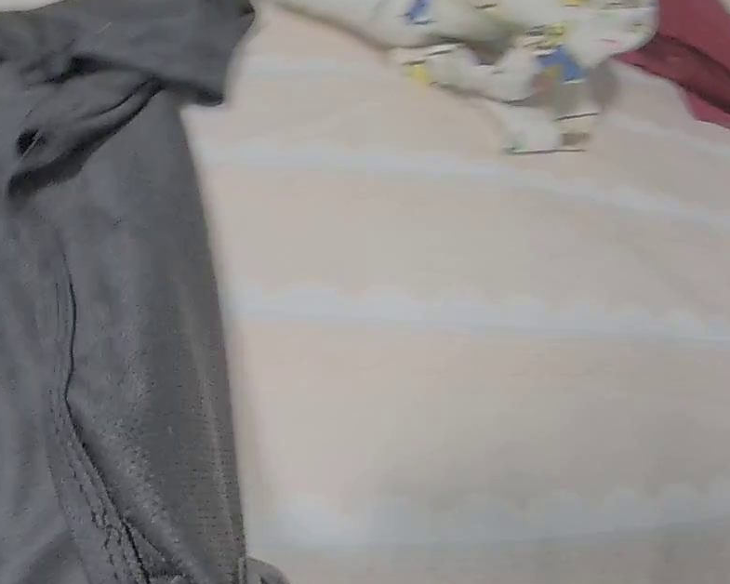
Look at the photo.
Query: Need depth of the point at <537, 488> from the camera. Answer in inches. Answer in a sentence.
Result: The camera sees the point at <537, 488> at a depth of 6.3 inches.
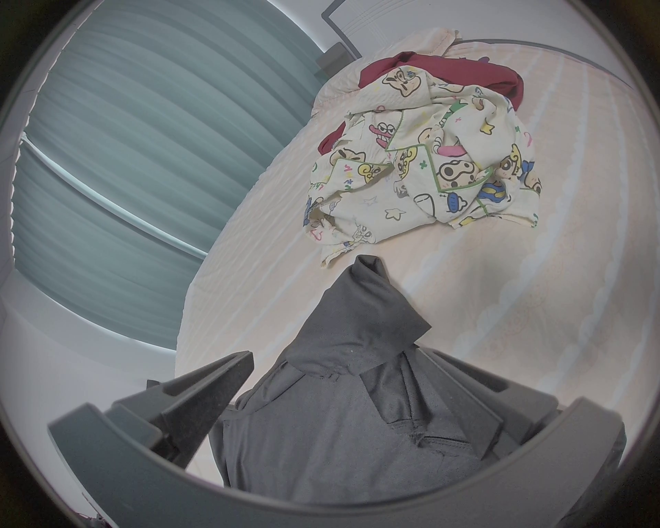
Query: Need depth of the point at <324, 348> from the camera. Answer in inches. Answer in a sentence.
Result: The camera sees the point at <324, 348> at a depth of 6.8 inches.
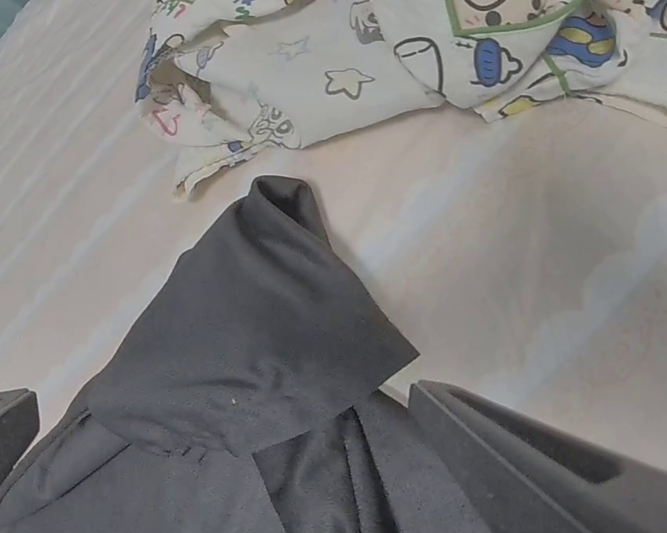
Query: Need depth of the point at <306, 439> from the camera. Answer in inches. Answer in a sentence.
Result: The camera sees the point at <306, 439> at a depth of 6.2 inches.
